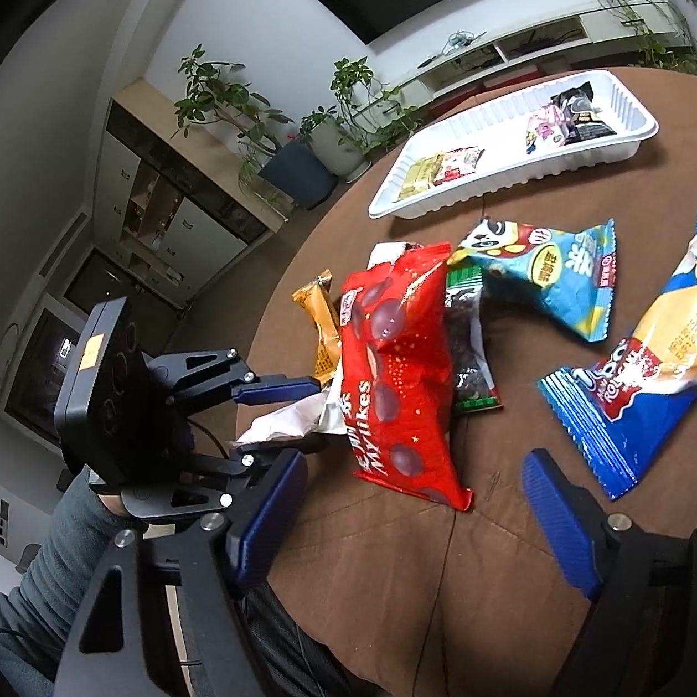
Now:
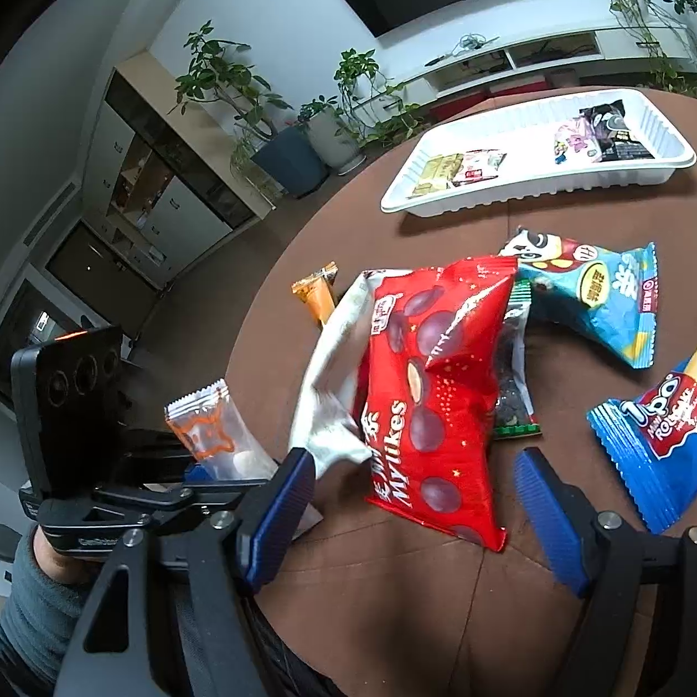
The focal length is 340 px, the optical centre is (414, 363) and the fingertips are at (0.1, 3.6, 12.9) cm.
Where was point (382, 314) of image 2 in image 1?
[347, 307]
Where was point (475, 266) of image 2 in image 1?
[417, 256]
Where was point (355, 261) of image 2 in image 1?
[348, 266]
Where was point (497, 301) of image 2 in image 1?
[435, 285]
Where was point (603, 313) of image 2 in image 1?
[555, 291]
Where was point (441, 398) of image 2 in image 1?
[393, 373]
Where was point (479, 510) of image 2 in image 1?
[440, 471]
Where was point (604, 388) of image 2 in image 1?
[562, 360]
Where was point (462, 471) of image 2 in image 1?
[419, 437]
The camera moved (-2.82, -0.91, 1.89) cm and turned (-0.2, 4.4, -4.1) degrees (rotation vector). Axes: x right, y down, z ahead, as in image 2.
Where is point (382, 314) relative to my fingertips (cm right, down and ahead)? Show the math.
Same point in image 1: (347, 307)
Lens distortion: small
Without the rotation = (347, 307) rotated by (0.2, -4.4, 4.1) degrees = (324, 299)
Shift in x = 324 - 382 = -58 px
Pixels from centre = 324 - 414 = -90 px
Depth = (focal length * move right - pixels from centre * move ahead) / shift = (340 * (-2.82) - (-90) * 1.89) / (-58) = (-958.8 - (-170.1)) / (-58) = -788.7 / (-58) = 13.6 cm
Right of the camera = (x - centre x) * depth / focal length = (382 - 414) * 13.6 / 340 = -1.3 cm
Down from the camera = (y - centre y) * depth / focal length = (314 - 363) * 13.6 / 340 = -2.0 cm
Offset = (right, down, depth) - fingertips = (-1.3, -2.0, 13.6) - (0.1, 3.6, 12.9) = (-1.4, -5.6, 0.7) cm
Between the fingers? no
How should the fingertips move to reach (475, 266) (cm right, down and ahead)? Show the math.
Same point in image 1: (417, 256)
Lens distortion: small
Without the rotation = (417, 256) rotated by (0.2, -4.4, 4.1) degrees = (399, 254)
Shift in x = 399 - 475 = -76 px
Pixels from centre = 399 - 414 = -15 px
Depth = (focal length * move right - pixels from centre * move ahead) / shift = (340 * (-2.82) - (-15) * 1.89) / (-76) = (-958.8 - (-28.35)) / (-76) = -930.45 / (-76) = 12.2 cm
Right of the camera: about 2.3 cm
Down from the camera: about -3.6 cm
Offset = (right, down, depth) - fingertips = (2.3, -3.6, 12.2) - (0.1, 3.6, 12.9) = (2.2, -7.2, -0.7) cm
Between the fingers? no
